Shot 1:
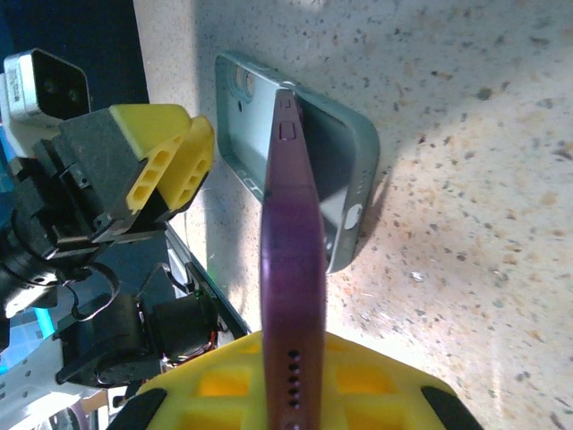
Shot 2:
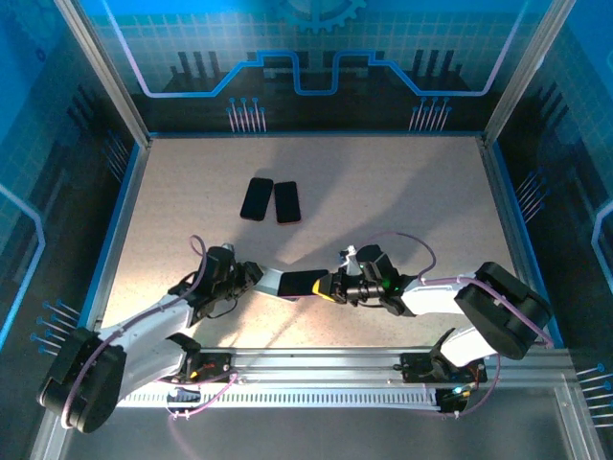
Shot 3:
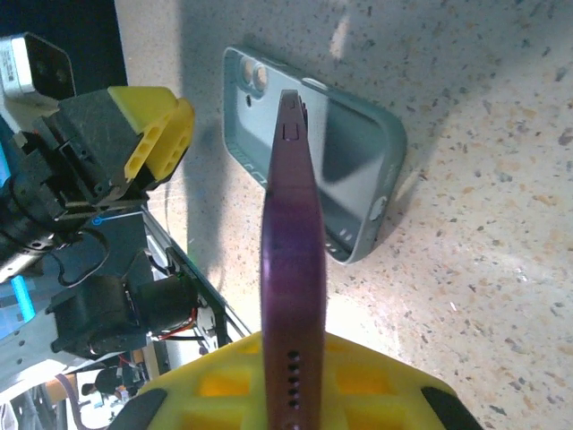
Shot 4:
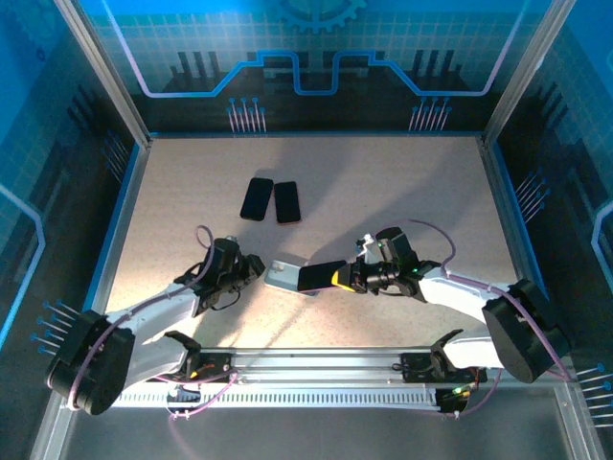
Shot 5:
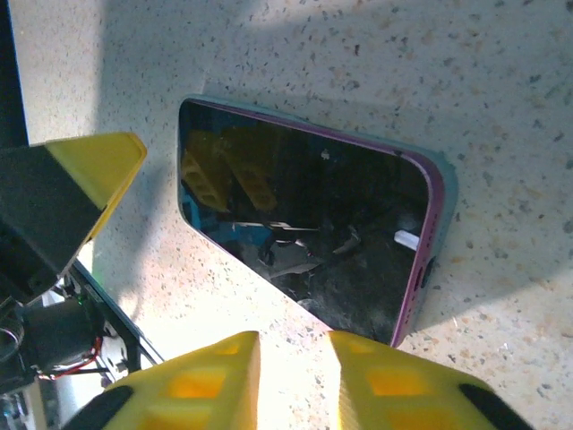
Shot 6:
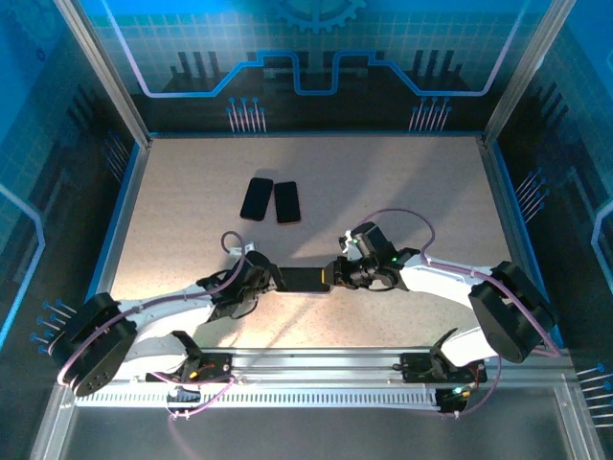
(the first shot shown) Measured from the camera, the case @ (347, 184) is 13.3 cm away.
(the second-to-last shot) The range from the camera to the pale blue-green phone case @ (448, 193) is 10.4 cm.
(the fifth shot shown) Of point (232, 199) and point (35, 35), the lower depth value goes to point (232, 199).
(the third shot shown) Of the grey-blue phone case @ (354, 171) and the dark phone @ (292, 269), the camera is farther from the grey-blue phone case.
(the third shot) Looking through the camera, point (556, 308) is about 10.2 cm away.
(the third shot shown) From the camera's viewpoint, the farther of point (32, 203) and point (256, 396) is point (32, 203).
